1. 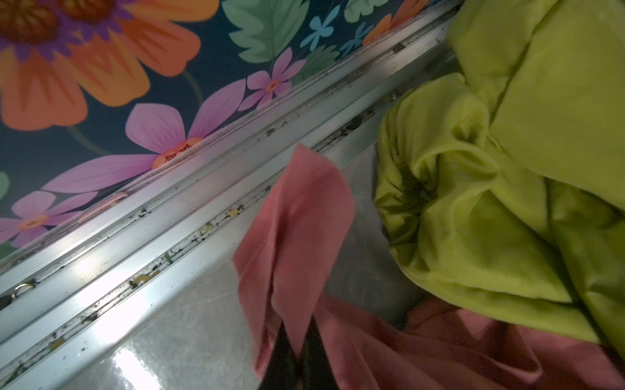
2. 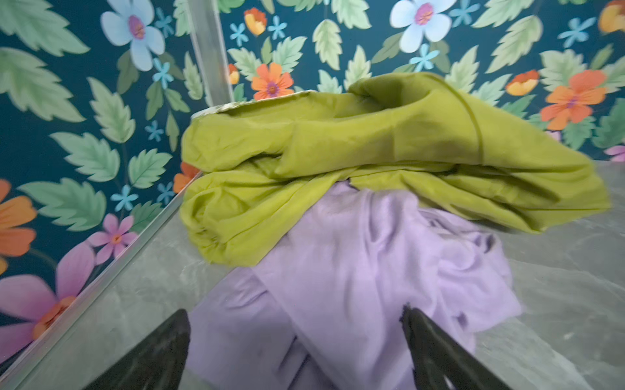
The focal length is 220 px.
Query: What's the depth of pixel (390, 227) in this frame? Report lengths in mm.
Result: Approximately 158 millimetres.
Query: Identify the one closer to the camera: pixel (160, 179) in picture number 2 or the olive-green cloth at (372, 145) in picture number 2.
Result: The olive-green cloth at (372, 145) in picture number 2.
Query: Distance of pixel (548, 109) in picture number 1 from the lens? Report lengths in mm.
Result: Approximately 114 millimetres.
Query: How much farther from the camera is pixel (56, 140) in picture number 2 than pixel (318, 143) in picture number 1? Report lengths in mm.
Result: 56 millimetres.
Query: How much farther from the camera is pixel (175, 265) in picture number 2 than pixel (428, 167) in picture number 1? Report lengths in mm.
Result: 99 millimetres.
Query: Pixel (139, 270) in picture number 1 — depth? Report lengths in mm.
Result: Approximately 131 millimetres.
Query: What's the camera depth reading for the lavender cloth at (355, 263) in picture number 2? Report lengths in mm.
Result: Approximately 155 millimetres.
